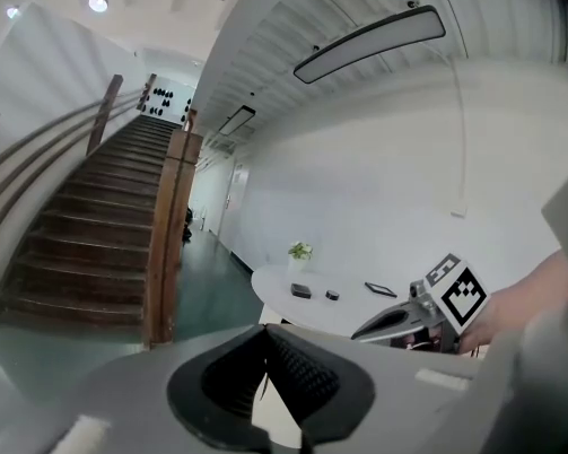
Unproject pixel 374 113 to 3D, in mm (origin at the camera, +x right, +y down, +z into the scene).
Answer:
(839, -1047, 1355)

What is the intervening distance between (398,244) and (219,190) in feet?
14.034

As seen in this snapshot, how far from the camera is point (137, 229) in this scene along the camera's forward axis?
1246 mm

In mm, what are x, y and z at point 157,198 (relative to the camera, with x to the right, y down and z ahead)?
(-607, -152, 699)

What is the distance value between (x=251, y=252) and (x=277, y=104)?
2.330m

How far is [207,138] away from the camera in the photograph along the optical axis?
3.683 m

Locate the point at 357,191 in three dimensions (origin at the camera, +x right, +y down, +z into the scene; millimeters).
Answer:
(628, -309, 1417)

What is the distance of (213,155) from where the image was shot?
4580 millimetres

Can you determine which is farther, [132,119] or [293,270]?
[132,119]

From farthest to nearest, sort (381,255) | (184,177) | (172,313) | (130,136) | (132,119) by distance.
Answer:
(132,119)
(130,136)
(381,255)
(172,313)
(184,177)

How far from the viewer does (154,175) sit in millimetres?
1917

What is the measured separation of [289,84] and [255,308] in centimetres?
269.3

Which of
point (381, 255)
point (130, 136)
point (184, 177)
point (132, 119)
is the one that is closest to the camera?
point (184, 177)

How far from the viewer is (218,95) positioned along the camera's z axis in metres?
2.191

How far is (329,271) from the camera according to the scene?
4.911ft

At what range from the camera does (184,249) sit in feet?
9.142

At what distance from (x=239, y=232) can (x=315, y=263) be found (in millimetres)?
1857

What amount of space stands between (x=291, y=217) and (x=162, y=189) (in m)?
1.482

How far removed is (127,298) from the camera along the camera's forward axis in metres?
0.900

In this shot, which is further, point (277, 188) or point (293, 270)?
point (277, 188)

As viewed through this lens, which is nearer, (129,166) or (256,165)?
(129,166)

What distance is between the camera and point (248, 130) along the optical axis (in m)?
3.391

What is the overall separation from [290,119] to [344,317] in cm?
268.9
